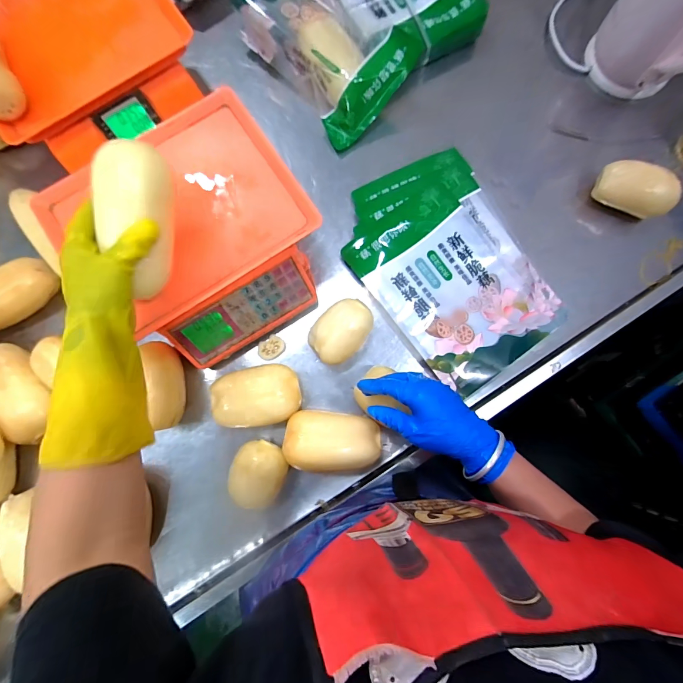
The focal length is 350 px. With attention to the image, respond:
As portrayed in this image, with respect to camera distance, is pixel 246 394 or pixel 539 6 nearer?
pixel 246 394

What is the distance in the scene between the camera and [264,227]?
1.442ft

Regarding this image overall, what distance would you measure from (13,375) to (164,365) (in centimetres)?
20.8

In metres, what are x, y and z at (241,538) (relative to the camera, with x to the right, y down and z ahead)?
(-0.143, 0.283, 0.500)

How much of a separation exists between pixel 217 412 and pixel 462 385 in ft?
1.158

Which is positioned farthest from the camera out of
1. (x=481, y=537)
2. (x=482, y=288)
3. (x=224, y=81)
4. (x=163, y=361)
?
(x=224, y=81)

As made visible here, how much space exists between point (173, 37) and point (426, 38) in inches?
14.77

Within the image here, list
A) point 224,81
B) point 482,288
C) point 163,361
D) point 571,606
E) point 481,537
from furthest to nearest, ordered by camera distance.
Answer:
1. point 224,81
2. point 482,288
3. point 163,361
4. point 481,537
5. point 571,606

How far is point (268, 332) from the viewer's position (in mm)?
521

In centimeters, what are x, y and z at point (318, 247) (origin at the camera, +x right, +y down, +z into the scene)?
(-3.7, -15.1, 55.9)

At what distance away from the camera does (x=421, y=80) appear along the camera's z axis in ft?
1.990

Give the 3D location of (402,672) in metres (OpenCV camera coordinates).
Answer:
(0.031, 0.168, 0.176)

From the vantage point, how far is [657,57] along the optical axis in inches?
19.49

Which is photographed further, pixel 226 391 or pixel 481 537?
pixel 226 391

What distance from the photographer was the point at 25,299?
50.0cm

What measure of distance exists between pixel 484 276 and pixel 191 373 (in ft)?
1.531

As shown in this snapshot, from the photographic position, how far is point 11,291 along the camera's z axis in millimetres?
484

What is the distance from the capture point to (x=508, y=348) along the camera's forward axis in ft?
1.688

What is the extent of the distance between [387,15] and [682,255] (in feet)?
1.963

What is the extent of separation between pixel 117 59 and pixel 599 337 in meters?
0.771

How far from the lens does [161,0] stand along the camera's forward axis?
18.53 inches

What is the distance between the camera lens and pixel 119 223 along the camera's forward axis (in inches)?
13.53

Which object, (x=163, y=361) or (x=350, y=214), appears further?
(x=350, y=214)
